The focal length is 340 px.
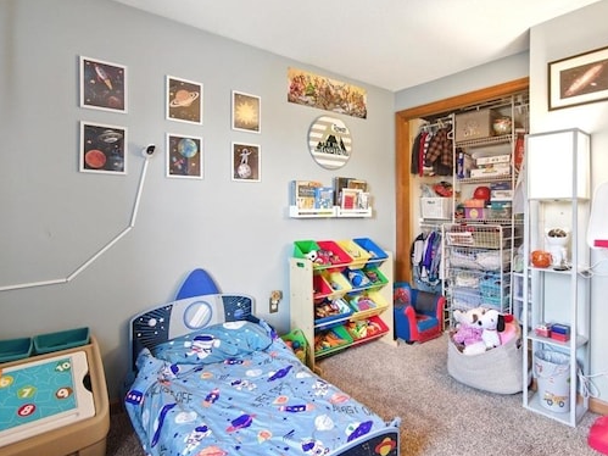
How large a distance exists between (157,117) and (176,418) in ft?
5.88

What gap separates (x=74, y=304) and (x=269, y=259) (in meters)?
1.30

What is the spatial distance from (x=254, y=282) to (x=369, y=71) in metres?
2.18

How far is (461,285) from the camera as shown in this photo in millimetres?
3602

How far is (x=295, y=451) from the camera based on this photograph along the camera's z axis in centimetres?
138

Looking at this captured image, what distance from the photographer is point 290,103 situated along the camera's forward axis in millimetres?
2923

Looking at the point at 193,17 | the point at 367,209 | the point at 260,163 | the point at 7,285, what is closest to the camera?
the point at 7,285

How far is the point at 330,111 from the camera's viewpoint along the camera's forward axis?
318 cm

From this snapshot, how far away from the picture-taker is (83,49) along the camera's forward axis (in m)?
2.09

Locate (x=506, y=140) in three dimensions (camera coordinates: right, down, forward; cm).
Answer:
(216, -93, 346)

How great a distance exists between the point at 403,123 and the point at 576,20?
1766 mm

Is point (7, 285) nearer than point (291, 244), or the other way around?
point (7, 285)

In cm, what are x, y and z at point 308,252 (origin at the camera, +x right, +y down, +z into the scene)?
(5, 21, 293)

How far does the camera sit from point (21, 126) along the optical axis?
196 centimetres

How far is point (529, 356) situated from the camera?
7.54ft

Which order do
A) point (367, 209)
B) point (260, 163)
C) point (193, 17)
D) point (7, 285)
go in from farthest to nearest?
point (367, 209) > point (260, 163) > point (193, 17) > point (7, 285)

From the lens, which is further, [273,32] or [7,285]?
[273,32]

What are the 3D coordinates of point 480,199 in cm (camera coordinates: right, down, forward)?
(193, -31, 357)

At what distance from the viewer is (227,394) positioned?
72.9 inches

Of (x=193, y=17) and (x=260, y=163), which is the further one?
(x=260, y=163)

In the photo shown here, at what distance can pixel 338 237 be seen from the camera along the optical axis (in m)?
3.30

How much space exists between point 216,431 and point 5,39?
7.41 ft

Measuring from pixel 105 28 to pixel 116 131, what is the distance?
0.62 m
